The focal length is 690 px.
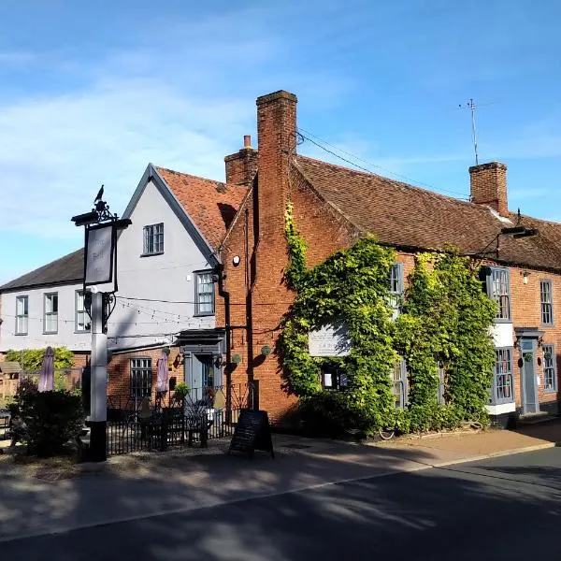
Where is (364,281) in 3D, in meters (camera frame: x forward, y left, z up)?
(17.80, -2.15, -0.04)

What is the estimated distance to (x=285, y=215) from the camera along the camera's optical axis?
19.9 m

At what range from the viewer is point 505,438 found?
18.9m

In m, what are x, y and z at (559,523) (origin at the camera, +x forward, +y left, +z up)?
(9.09, -3.67, -3.19)

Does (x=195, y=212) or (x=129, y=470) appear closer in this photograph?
(x=129, y=470)

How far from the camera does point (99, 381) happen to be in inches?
551

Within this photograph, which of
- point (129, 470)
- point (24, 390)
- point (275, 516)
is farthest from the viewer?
point (24, 390)

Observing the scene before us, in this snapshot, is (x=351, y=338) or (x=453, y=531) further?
(x=351, y=338)

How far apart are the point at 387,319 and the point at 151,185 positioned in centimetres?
1057

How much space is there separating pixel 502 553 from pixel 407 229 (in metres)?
13.7

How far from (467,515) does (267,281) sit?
37.9 feet

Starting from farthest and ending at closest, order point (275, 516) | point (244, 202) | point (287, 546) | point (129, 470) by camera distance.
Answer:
point (244, 202) > point (129, 470) > point (275, 516) > point (287, 546)

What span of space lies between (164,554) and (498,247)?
17.9 metres

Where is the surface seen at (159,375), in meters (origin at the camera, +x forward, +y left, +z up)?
(20.86, 3.65, -2.86)

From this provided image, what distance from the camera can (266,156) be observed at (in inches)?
806

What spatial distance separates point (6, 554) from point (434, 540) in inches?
196

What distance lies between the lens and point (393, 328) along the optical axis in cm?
1814

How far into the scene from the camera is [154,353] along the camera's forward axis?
2330cm

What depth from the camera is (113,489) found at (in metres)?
11.5

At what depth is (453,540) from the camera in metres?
8.20

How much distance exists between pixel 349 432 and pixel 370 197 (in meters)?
7.60

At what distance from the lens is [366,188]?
73.2 feet

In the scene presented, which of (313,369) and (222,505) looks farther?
(313,369)
